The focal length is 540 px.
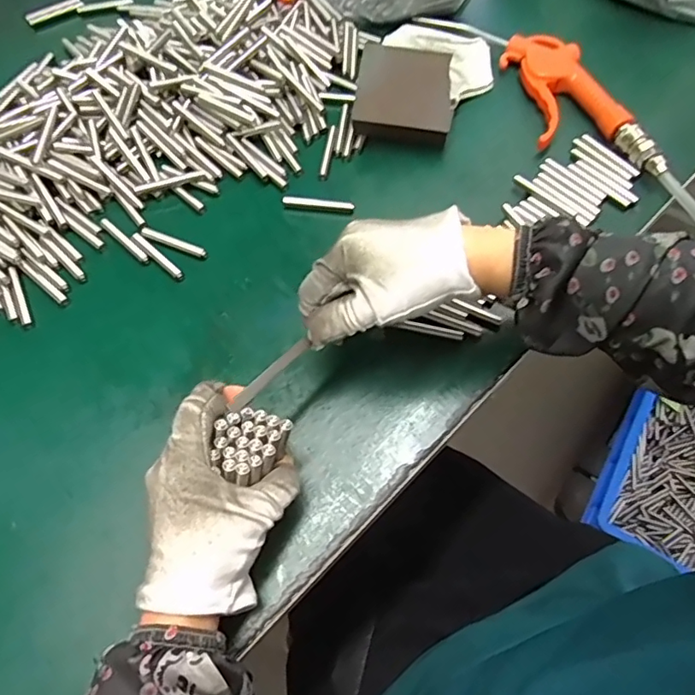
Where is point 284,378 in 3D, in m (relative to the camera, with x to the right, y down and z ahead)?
(-0.044, 0.022, 0.378)

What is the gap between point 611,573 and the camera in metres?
0.431

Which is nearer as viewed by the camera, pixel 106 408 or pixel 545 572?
pixel 106 408

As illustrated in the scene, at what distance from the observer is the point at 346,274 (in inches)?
12.09

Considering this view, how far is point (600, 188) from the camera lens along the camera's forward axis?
434 millimetres

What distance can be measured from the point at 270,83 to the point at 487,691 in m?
0.500

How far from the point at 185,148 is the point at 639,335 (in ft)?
1.272

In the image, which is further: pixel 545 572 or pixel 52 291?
pixel 545 572

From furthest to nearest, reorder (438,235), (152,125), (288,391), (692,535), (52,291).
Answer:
(692,535) → (152,125) → (52,291) → (288,391) → (438,235)

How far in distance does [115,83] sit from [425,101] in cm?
27.5

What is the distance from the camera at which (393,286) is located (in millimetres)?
300

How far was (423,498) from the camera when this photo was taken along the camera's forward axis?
52.9 cm

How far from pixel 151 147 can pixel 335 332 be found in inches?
10.94

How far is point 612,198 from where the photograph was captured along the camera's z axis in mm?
434

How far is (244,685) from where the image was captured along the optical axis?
283 mm

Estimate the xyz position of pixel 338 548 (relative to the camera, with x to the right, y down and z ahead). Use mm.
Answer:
(-6, 122, 326)

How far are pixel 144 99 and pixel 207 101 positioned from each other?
5.4cm

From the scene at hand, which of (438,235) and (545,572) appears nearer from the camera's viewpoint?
(438,235)

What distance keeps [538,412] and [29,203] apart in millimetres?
904

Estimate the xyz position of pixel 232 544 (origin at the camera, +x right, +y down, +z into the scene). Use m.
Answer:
(-0.060, 0.103, 0.282)

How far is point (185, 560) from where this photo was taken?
0.275 meters

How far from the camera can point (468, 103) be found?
0.504 meters

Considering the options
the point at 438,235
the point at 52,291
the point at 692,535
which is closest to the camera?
the point at 438,235
